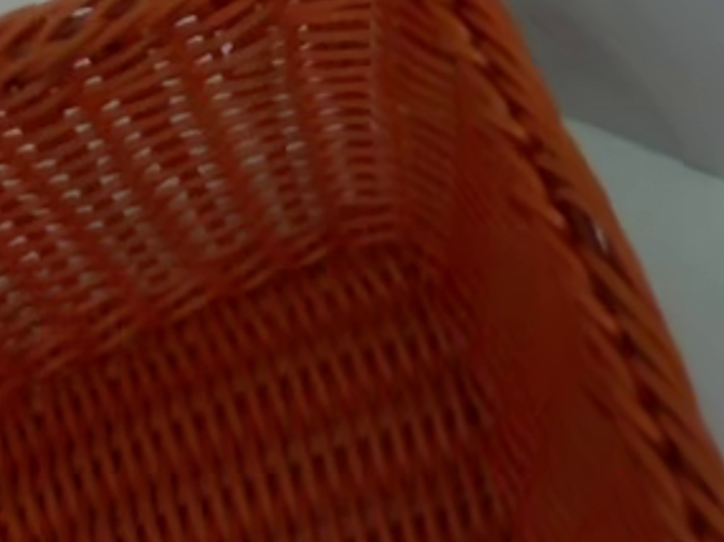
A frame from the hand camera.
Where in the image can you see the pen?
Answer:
There isn't a pen in this view.
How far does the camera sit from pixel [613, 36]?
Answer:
0.380 m or so.
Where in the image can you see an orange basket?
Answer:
[272, 495]
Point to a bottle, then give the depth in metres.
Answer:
I can't see the bottle here.
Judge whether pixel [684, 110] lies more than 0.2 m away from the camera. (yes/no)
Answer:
yes
